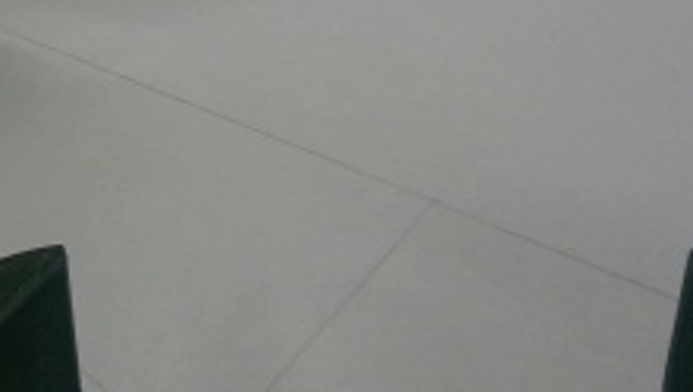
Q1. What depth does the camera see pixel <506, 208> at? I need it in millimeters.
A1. 187 millimeters.

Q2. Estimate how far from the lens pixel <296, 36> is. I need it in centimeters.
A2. 26.7 centimeters.

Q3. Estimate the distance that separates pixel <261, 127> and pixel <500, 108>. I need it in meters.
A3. 0.077 meters.

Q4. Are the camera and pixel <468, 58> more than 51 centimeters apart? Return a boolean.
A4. False

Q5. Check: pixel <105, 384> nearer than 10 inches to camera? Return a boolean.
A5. True

